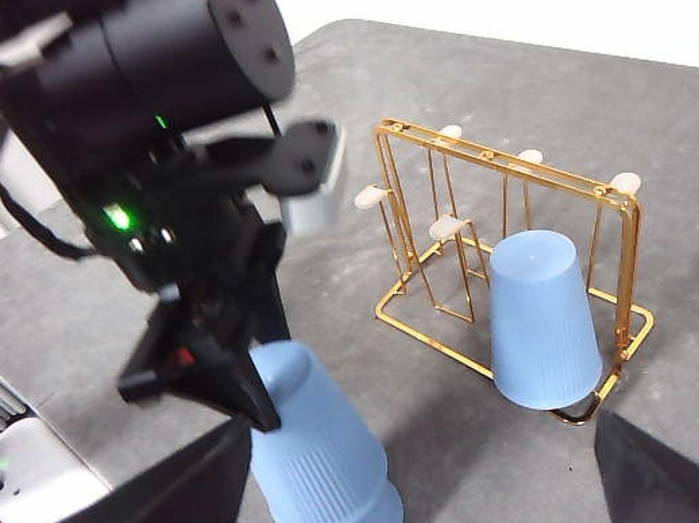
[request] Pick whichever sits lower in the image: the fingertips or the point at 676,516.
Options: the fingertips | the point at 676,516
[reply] the point at 676,516
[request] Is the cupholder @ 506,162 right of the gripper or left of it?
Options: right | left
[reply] right
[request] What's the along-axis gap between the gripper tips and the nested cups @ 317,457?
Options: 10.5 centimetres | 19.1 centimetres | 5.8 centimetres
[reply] 19.1 centimetres
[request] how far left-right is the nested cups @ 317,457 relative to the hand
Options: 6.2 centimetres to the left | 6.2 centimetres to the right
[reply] 6.2 centimetres to the left
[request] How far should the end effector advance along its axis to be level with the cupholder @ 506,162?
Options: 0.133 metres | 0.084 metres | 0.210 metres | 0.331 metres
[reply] 0.331 metres
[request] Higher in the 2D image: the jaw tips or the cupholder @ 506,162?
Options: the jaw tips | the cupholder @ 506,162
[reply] the cupholder @ 506,162
